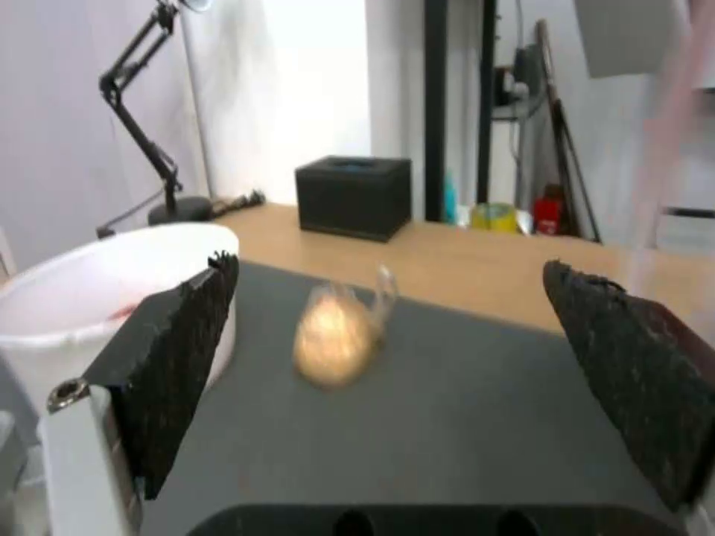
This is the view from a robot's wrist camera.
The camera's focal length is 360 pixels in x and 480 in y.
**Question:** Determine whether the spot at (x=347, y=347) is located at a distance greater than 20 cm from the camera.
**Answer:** Yes.

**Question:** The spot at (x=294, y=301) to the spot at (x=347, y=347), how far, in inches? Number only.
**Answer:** 7.0

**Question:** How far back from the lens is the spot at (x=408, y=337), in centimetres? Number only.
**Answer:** 41.5

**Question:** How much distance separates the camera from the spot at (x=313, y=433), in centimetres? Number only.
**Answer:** 31.6

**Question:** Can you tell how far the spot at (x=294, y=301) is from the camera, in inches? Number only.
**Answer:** 20.0

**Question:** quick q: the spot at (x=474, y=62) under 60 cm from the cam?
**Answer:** No.

